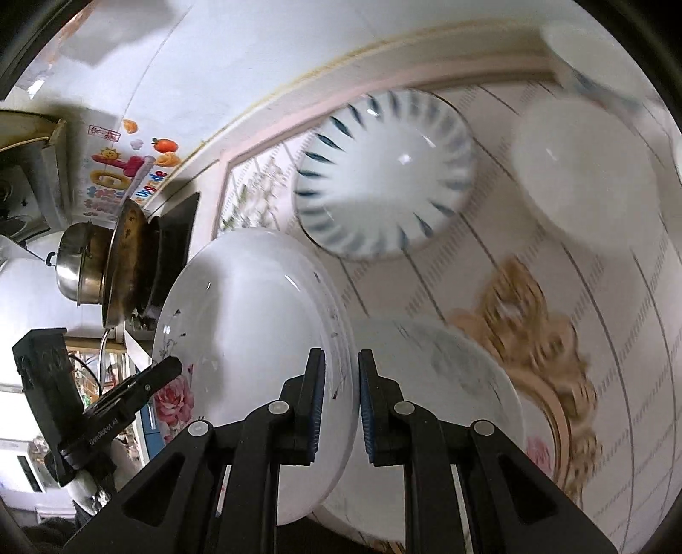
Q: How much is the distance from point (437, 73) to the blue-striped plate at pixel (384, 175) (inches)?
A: 5.6 in
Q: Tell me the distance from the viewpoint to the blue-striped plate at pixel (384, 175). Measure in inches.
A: 8.9 in
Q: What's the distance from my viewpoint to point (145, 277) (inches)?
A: 16.2 in
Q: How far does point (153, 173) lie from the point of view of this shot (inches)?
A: 18.9 in
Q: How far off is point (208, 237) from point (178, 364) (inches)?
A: 11.0 in
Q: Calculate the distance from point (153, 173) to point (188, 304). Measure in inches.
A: 20.5 in
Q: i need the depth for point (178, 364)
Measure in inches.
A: 7.5 in
